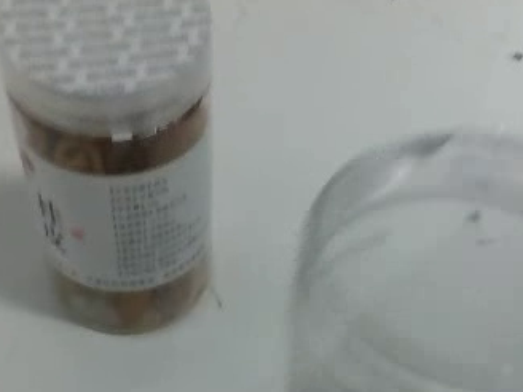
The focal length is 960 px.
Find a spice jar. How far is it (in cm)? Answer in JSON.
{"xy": [104, 50], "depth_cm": 27.5}
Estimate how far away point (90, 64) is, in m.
0.272
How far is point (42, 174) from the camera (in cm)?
30.0
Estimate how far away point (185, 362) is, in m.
0.357
